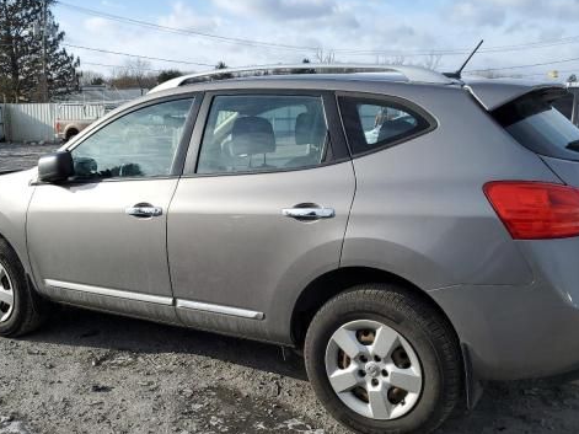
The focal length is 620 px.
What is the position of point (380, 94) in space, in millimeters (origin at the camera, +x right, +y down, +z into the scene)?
(456, -615, 3132)

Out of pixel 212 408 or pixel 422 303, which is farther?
pixel 212 408

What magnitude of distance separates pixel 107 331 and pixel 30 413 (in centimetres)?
126

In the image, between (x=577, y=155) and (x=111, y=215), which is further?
(x=111, y=215)

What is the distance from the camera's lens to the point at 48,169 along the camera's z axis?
12.8 feet

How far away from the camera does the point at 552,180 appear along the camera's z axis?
107 inches

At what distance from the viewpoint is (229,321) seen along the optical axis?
344 cm

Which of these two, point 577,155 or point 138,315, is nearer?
point 577,155

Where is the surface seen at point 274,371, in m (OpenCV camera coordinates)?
(-0.09, 0.98, 3.88)

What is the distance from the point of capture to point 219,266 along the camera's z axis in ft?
11.1

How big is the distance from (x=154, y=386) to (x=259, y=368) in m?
0.68

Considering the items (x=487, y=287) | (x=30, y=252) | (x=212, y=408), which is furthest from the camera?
(x=30, y=252)

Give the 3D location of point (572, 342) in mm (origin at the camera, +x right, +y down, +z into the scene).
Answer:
(1228, 546, 2686)

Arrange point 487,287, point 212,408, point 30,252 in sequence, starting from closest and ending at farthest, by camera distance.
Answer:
point 487,287 < point 212,408 < point 30,252

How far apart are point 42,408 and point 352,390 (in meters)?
1.75

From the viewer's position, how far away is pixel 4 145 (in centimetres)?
3446

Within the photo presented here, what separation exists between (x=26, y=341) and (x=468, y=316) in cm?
319

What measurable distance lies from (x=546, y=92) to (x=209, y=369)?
8.36 feet

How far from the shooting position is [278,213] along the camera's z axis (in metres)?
3.15

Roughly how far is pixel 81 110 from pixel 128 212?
1346 inches

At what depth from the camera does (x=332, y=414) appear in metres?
3.14

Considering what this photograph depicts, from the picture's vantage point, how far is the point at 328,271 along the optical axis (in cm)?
302

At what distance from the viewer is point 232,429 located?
3.18m
